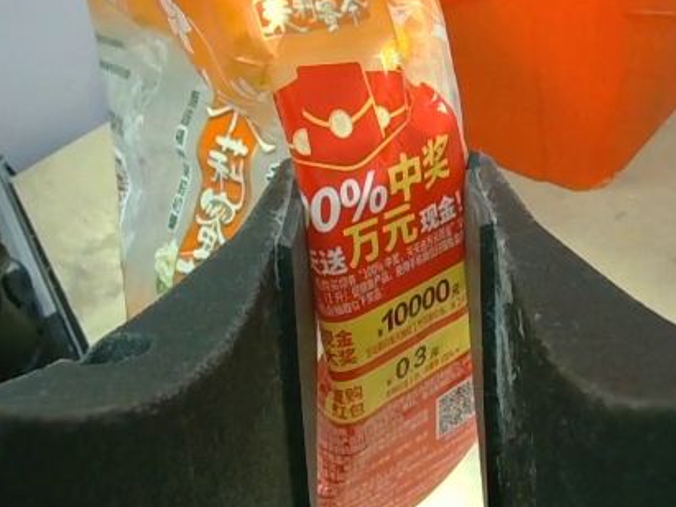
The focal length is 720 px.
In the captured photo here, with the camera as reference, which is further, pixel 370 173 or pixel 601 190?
pixel 601 190

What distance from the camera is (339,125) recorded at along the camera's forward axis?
5.36 inches

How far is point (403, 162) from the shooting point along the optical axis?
14.0cm

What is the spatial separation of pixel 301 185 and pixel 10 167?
667mm

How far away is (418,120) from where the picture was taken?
14.1 cm

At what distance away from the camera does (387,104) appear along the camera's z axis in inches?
5.46

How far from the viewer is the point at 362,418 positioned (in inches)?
5.72

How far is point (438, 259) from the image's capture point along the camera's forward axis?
0.479 ft

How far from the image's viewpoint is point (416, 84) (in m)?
0.141

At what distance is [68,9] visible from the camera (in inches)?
27.20

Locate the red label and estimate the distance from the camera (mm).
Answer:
(384, 180), 139 mm

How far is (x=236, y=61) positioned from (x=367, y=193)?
3.6cm

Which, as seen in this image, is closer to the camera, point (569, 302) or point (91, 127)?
point (569, 302)

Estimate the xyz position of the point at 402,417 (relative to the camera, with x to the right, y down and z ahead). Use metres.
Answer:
(0.014, 0.035, 0.153)

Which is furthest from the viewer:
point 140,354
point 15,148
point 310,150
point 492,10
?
point 15,148

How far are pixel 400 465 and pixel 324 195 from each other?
6.4 centimetres

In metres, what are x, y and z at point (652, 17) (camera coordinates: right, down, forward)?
(0.191, -0.144, 0.419)
